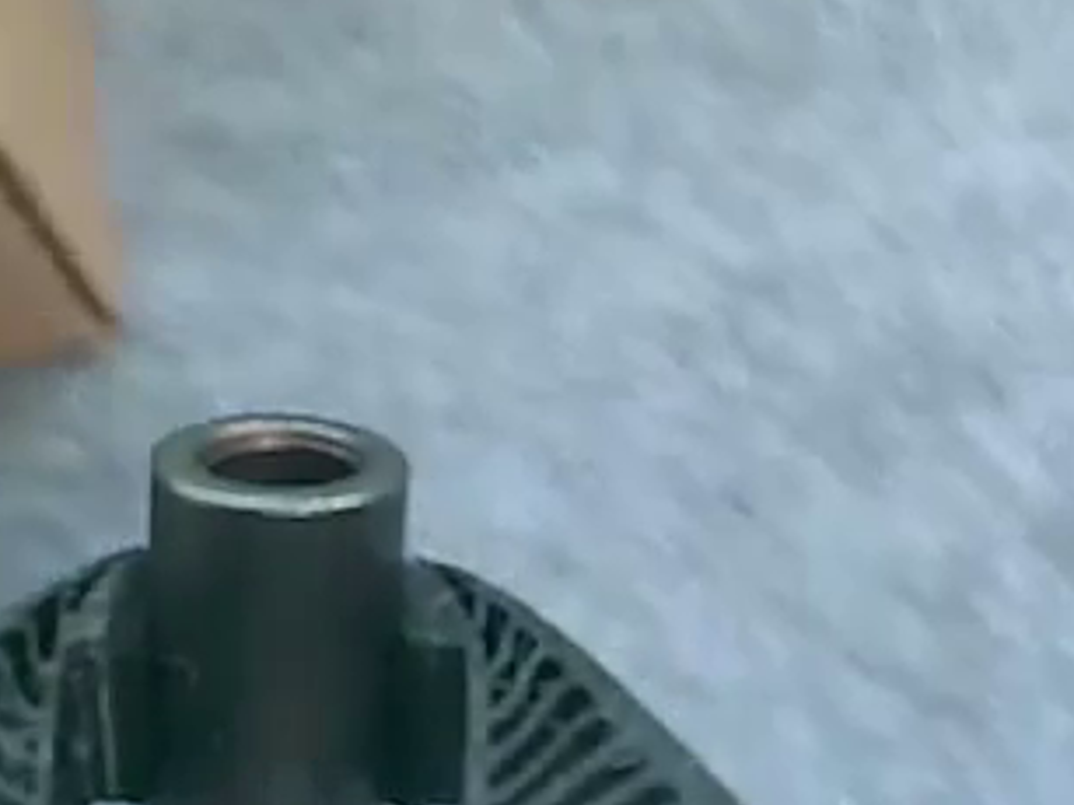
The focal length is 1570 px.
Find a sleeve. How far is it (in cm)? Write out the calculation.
Position in the image: (274, 785)
Edge pixels: (153, 679), (402, 682)
Size in the image = sqrt((402 - 153)^2 + (682 - 679)^2) = 249 px
Physical size: about 1.8 cm
Distance from the camera = focal length * physical size / size in the image = 1570 * 1.8 / 249 = 11.3 cm
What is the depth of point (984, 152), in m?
0.235
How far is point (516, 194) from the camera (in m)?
0.243
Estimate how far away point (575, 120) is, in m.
0.247
